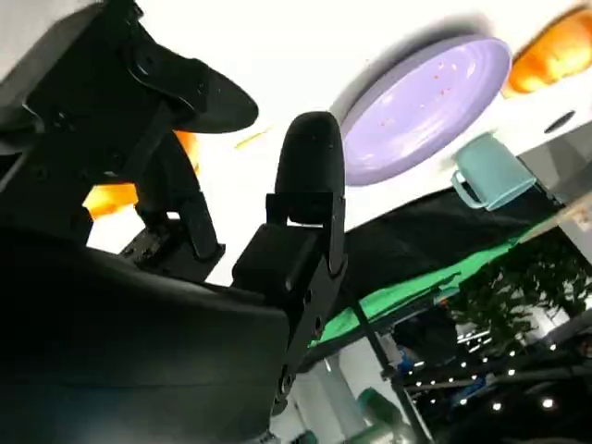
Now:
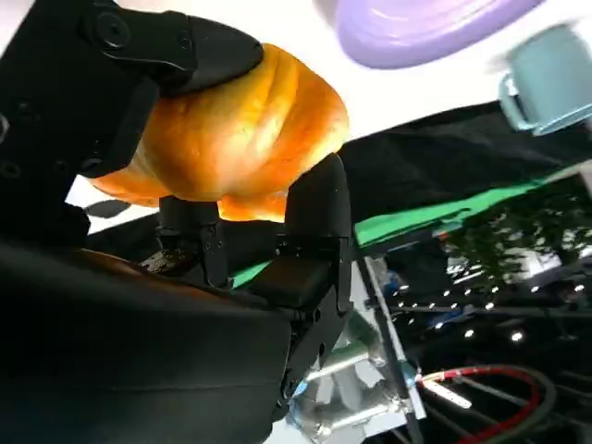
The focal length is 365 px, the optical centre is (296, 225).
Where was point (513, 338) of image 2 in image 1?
[545, 405]
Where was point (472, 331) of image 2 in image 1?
[499, 404]
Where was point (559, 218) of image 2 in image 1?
[553, 271]
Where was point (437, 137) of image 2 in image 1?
[418, 215]
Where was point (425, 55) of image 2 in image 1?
[392, 171]
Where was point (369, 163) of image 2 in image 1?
[364, 244]
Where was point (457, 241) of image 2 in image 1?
[461, 307]
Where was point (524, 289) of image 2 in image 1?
[542, 349]
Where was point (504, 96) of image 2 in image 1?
[457, 185]
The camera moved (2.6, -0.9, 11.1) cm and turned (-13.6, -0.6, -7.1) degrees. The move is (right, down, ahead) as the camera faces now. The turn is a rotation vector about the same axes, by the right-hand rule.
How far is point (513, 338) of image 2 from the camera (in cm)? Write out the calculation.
Match in image 1: (545, 405)
Lens distortion: small
With the camera's turn undone = (545, 405) rotated by (13.6, 0.6, 7.1) degrees = (511, 334)
Disparity in y = 334 − 338 = -4 px, too small to triangulate
Depth ≈ 464.5 cm
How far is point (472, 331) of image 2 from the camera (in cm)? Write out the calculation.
Match in image 1: (499, 404)
Lens distortion: small
With the camera's turn undone = (499, 404) rotated by (13.6, 0.6, 7.1) degrees = (469, 328)
Disparity in x = 469 − 472 = -3 px, too small to triangulate
Depth ≈ 490.1 cm
